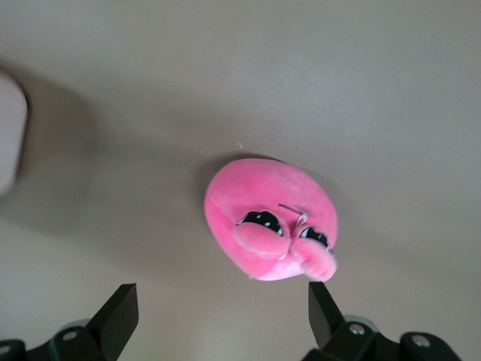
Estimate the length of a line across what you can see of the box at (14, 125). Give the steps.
Physical size ≈ 17.3 cm
Edge pixels: (14, 79), (14, 186)
Apparent size = 186 - 79 = 107 px
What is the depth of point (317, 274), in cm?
31.2
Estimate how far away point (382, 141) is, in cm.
43.7
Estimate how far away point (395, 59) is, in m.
0.406
